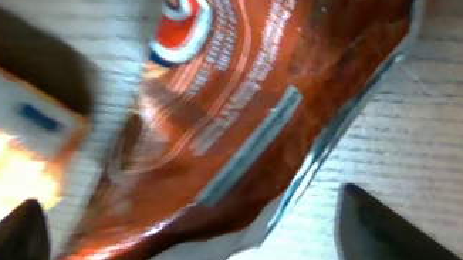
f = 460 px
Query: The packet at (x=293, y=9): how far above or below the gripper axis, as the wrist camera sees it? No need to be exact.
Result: 0.04 m up
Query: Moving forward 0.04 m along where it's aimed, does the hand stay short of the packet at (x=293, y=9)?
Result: No
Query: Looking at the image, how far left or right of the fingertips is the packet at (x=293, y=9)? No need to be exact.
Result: 0.02 m right
